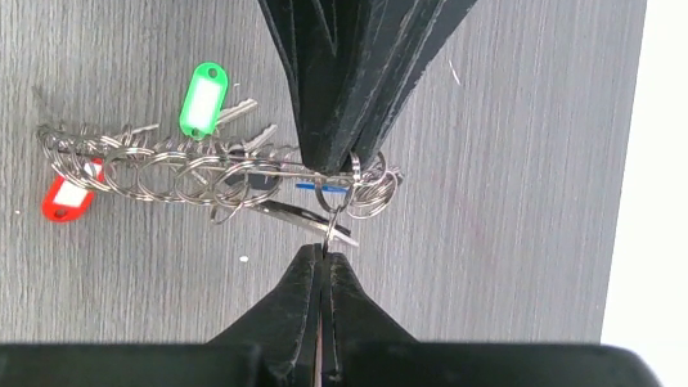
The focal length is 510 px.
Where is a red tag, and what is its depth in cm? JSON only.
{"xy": [66, 202], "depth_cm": 26.8}
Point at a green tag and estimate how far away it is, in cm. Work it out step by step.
Location: (208, 80)
Opposite edges: (192, 136), (215, 63)
Apparent size = √((215 - 192)² + (136 - 63)²) = 77 px
Real size ≈ 4.7 cm
Distance from the camera = focal length × real size / apparent size = 510 × 4.7 / 77 = 31.1 cm
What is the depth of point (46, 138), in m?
0.250
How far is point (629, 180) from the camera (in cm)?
63.0
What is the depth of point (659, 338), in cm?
61.2
